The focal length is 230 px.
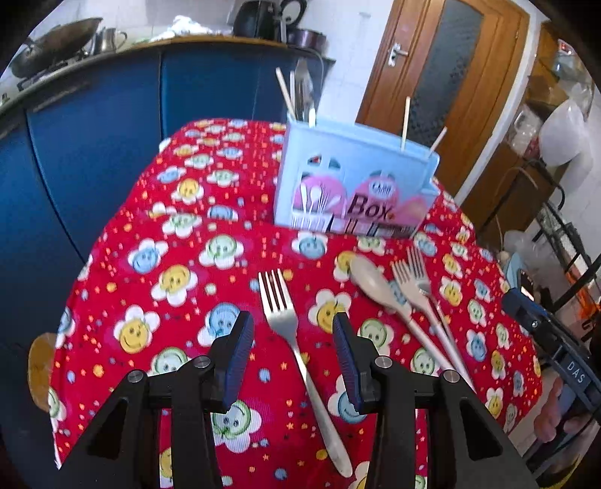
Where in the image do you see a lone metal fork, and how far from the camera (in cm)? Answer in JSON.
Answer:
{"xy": [283, 320], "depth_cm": 17.2}

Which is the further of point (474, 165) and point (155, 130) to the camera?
point (474, 165)

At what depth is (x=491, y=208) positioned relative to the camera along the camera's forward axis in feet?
3.04

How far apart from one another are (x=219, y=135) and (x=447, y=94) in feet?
4.73

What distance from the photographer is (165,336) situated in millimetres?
147

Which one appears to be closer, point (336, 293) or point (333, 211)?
point (336, 293)

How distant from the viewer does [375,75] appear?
106.5cm

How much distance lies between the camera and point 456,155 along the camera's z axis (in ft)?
3.77

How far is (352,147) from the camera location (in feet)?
0.60

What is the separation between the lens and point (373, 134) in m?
0.23

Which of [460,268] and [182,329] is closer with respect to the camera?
[182,329]

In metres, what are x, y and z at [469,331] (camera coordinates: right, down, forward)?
(0.192, 0.082, 0.194)

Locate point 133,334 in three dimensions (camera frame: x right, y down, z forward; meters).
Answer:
(-0.123, 0.058, 0.138)

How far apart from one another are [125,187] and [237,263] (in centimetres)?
58.5

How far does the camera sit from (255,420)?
124 millimetres

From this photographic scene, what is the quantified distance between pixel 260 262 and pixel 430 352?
176mm

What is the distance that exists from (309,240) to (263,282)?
0.232 ft

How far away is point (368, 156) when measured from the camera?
190 millimetres
